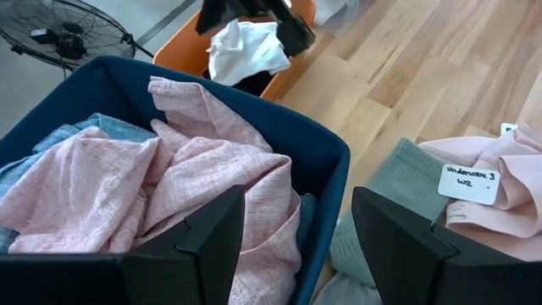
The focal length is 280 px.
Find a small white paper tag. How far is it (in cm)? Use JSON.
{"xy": [469, 183], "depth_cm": 28.5}
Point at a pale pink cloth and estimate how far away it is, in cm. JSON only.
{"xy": [508, 199], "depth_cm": 26.0}
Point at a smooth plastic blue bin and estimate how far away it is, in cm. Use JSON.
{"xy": [326, 148], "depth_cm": 21.7}
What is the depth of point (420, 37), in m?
0.416
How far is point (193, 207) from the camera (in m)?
0.192
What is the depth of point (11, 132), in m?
0.244
